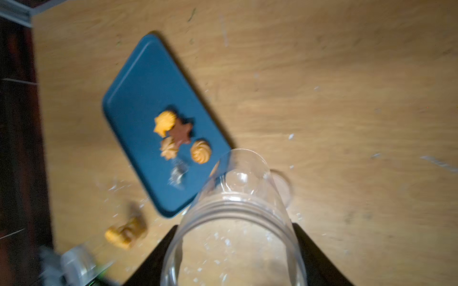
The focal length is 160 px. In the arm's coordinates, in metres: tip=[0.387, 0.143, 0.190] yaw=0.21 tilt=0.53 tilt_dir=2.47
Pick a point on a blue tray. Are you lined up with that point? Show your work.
Blue tray: pixel (150, 88)
Going straight down, the gripper lands at: (270, 168)
Offset right in the picture ≈ -0.250 m
Offset up in the picture ≈ 0.138 m
Picture right, in the arm's axes = (cos(yaw), sin(yaw)) = (cos(0.21), sin(0.21)) = (0.978, 0.208)
Picture up, in the arm's axes = (-sin(yaw), cos(yaw)) = (-0.208, 0.978)
Move = offset right × picture right + offset up × picture up = -0.250 × (0.978, 0.208) + 0.138 × (-0.208, 0.978) = (-0.273, 0.083) m
Target = tip + move = (0.387, 0.143) + (-0.273, 0.083) = (0.114, 0.226) m
Length of the move = √((-0.273)² + 0.083²) = 0.285 m
Lined up (within 0.02 m)? 0.285 ≥ 0.02, so no
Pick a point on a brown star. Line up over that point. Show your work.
Brown star: pixel (179, 132)
Going straight down, the gripper lands at: (270, 168)
Offset right in the picture ≈ -0.168 m
Offset up in the picture ≈ 0.053 m
Picture right, in the arm's axes = (cos(yaw), sin(yaw)) = (cos(0.21), sin(0.21)) = (0.978, 0.208)
Picture up, in the arm's axes = (-sin(yaw), cos(yaw)) = (-0.208, 0.978)
Move = offset right × picture right + offset up × picture up = -0.168 × (0.978, 0.208) + 0.053 × (-0.208, 0.978) = (-0.175, 0.017) m
Target = tip + move = (0.387, 0.143) + (-0.175, 0.017) = (0.212, 0.160) m
Length of the move = √((-0.175)² + 0.017²) = 0.176 m
Lined up before the move (within 0.02 m)? 0.176 ≥ 0.02, so no
